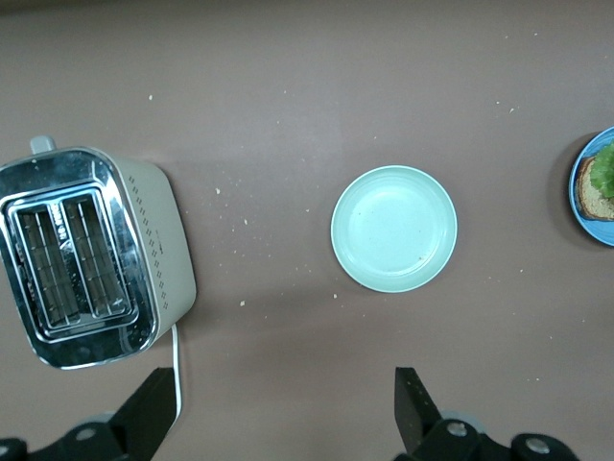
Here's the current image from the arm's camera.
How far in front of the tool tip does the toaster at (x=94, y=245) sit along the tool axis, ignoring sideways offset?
Moving straight along its axis, the tool tip reaches the level of the toaster at (x=94, y=245) after 10.6 in.
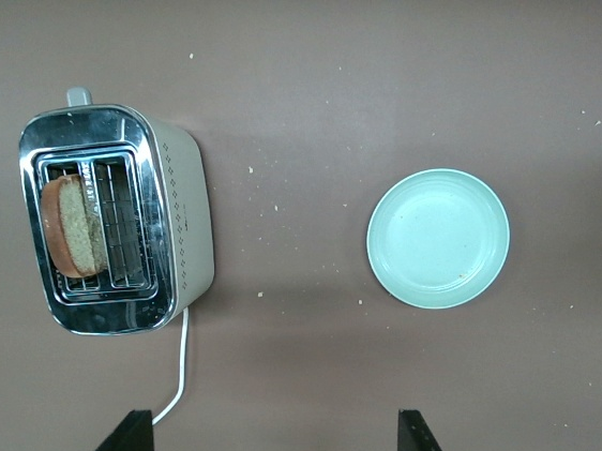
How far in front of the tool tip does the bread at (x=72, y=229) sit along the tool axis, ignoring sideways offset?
Moving straight along its axis, the tool tip reaches the level of the bread at (x=72, y=229) after 10.0 in.
